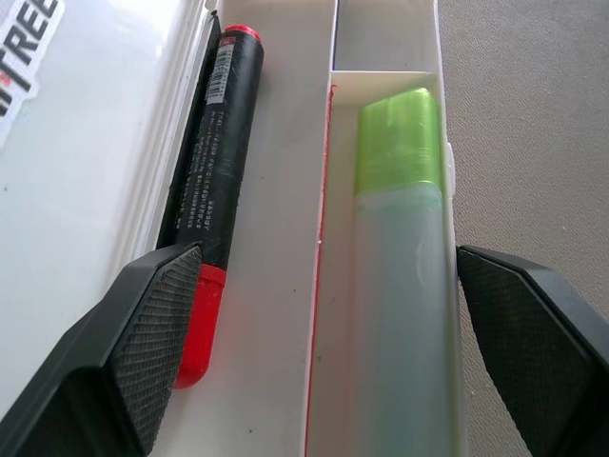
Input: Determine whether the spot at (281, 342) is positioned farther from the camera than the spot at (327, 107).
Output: Nope
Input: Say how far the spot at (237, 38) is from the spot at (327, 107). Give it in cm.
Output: ~3.8cm
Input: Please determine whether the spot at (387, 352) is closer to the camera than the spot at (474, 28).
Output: Yep
